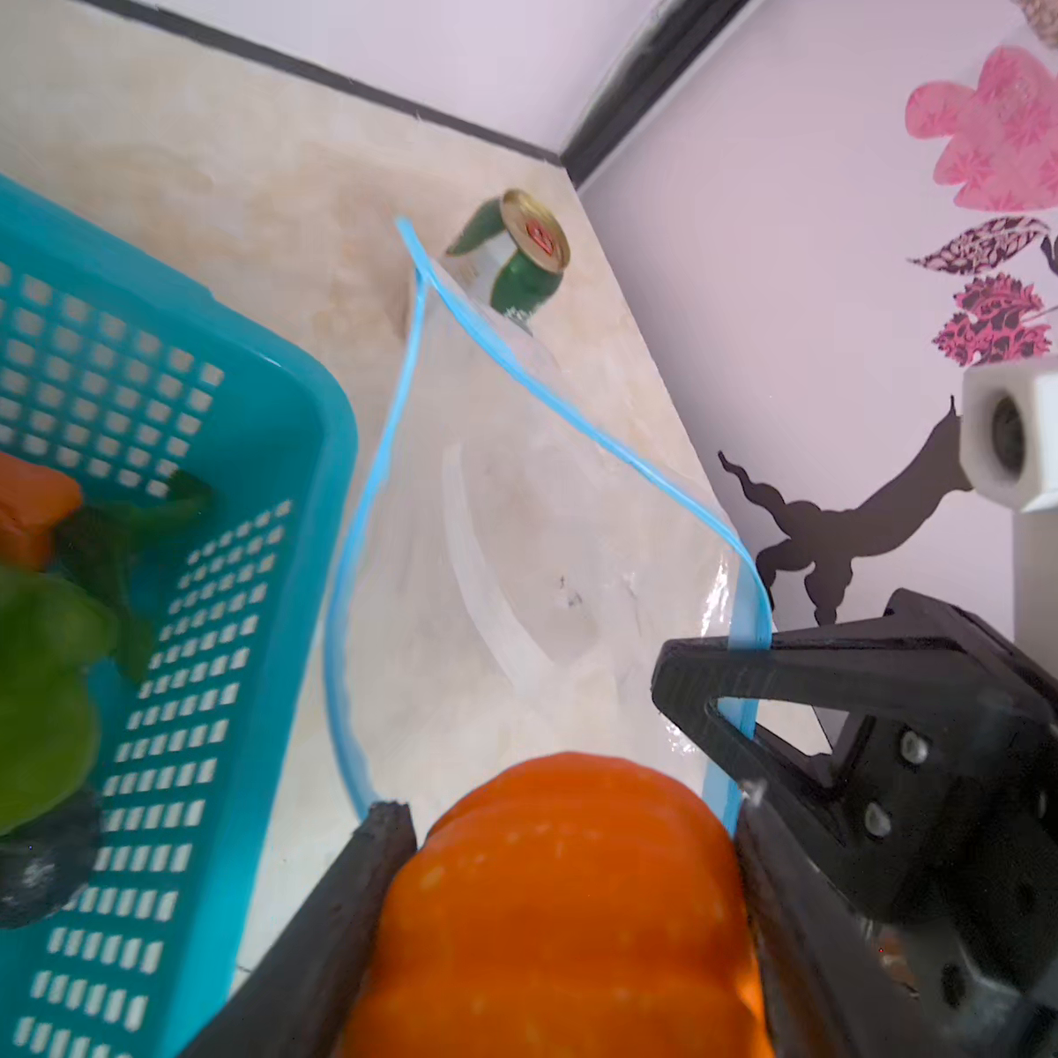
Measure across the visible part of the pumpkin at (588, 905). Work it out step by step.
Real size ≈ 4.7 cm
Endpoints: (383, 905), (746, 905)
Size in pixels = 746 - 383 = 363 px
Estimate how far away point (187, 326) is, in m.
0.206
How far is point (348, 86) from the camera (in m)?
0.492
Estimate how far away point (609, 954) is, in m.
0.067
